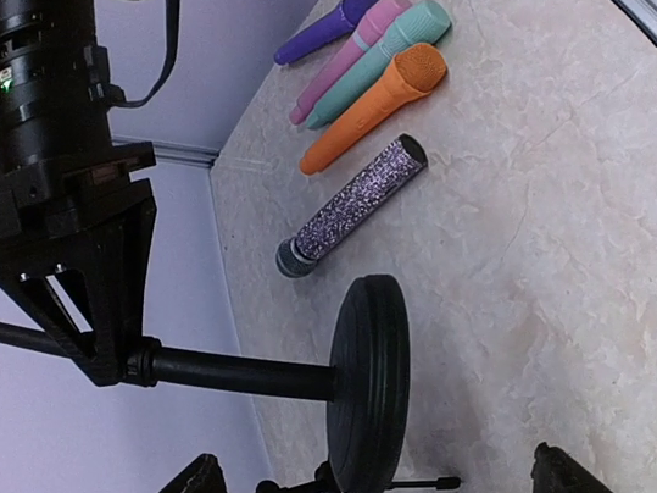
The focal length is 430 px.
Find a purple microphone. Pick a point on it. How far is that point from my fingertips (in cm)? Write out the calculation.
Where the fingertips would meet: at (379, 476), depth ≈ 9.4 cm
Purple microphone: at (298, 255), depth ≈ 49.6 cm
Forward = object depth - fingertip depth = 49.6 - 9.4 = 40.2 cm
Right of the fingertips ≈ -9.0 cm
Down from the fingertips ≈ -6.0 cm
Total distance = sqrt(forward^2 + right^2 + down^2) = sqrt(40.2^2 + (-9.0)^2 + (-6.0)^2) = 41.6 cm
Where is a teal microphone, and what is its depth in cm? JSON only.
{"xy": [426, 21], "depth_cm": 36.3}
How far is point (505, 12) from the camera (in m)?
0.337
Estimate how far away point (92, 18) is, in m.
0.139
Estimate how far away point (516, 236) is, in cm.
33.4
